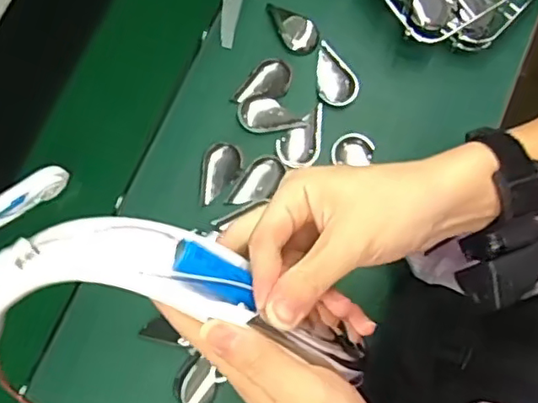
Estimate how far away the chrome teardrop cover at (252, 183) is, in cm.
72.1
